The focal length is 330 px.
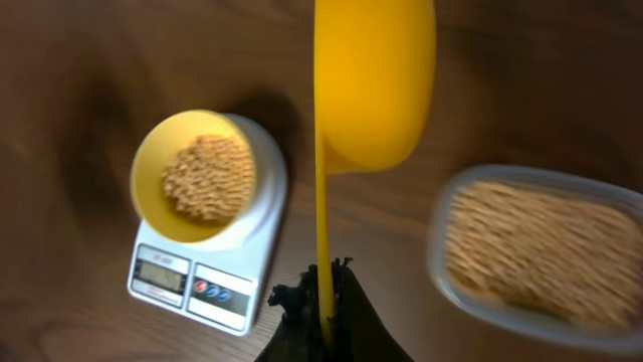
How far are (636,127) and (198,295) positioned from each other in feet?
1.51

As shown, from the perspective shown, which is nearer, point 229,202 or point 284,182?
point 229,202

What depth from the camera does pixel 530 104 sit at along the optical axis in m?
0.32

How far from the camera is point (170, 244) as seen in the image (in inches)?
13.91

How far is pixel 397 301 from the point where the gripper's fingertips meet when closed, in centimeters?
25.7

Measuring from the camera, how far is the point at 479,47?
1.100ft

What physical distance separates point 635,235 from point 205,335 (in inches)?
15.84

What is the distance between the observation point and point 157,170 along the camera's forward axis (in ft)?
1.05

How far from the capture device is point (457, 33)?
34.1 centimetres

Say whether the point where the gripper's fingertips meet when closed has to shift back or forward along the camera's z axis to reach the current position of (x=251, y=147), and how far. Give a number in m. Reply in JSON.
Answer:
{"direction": "forward", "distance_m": 0.217}

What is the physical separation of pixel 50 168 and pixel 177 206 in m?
0.24

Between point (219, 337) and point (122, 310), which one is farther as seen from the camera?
point (122, 310)

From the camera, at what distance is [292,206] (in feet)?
1.16

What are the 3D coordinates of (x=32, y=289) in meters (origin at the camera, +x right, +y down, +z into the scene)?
(-0.360, 0.138, 0.407)

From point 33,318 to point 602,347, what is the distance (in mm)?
583

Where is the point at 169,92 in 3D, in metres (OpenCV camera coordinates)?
(-0.184, -0.108, 0.400)

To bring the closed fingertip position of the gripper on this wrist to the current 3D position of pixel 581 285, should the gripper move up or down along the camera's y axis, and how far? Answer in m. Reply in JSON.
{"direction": "down", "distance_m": 0.047}

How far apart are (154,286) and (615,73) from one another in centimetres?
51.6

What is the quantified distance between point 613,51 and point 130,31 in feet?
1.79

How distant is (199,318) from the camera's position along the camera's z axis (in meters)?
0.35

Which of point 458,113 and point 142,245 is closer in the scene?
point 458,113

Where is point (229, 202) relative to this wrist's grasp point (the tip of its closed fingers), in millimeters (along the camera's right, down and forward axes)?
(-87, -12, 225)

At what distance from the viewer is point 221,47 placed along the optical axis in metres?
0.39

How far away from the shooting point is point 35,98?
440 mm

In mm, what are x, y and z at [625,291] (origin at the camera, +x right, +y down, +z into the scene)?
(228, 83, 241)

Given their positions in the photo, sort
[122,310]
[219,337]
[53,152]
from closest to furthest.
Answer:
[219,337]
[122,310]
[53,152]

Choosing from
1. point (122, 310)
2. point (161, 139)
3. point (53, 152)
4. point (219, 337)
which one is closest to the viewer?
point (161, 139)
